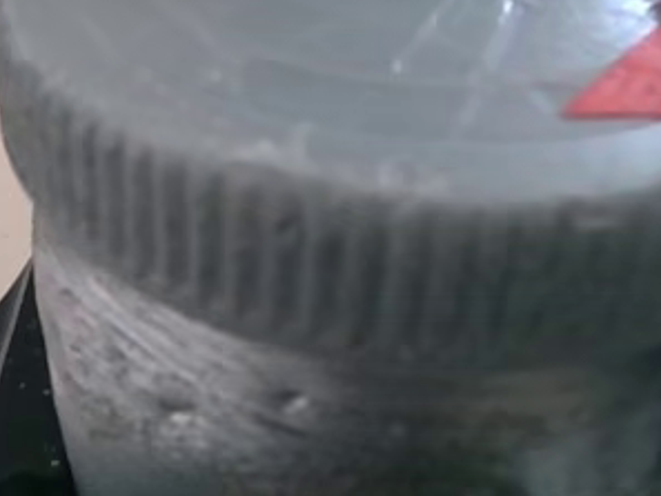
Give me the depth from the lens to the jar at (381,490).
2.2 inches.
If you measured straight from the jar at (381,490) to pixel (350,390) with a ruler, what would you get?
0.3 inches.
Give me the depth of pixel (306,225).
1.9 inches.
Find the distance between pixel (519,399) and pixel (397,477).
0.3 inches.
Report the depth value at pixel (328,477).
2.2 inches.
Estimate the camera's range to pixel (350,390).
2.1 inches.
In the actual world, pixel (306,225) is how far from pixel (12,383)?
1.2 inches.
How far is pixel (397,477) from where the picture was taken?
2.2 inches.
